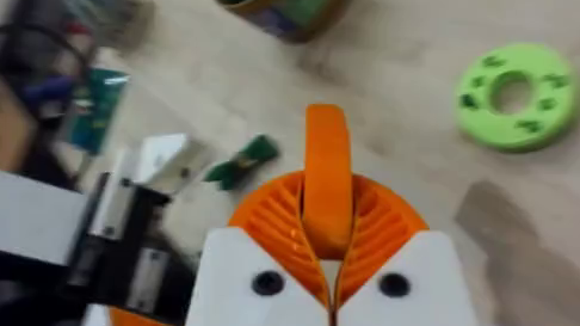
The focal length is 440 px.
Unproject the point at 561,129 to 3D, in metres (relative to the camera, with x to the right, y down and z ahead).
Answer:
(0.199, -0.025, 0.307)

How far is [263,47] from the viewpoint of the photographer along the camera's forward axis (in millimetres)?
597

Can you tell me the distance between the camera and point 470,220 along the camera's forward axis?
0.342 metres

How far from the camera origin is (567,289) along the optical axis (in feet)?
0.927

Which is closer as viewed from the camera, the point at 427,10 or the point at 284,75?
the point at 427,10

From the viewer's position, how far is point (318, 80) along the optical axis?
0.508 metres

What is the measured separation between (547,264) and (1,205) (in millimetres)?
395

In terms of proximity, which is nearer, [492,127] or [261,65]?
[492,127]

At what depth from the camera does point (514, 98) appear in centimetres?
34.4

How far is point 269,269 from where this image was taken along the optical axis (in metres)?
0.150

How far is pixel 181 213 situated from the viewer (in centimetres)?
61.9

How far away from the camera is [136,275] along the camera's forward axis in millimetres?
370

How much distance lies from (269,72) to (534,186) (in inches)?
14.13

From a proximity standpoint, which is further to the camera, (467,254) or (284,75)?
(284,75)

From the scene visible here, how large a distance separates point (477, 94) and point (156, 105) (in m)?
0.549

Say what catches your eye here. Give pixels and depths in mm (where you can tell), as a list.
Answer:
- dark green vegetable (241, 160): 515 mm
- holder (166, 157)

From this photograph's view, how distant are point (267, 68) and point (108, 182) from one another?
284mm

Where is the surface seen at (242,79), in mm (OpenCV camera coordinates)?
(-64, -115, 607)
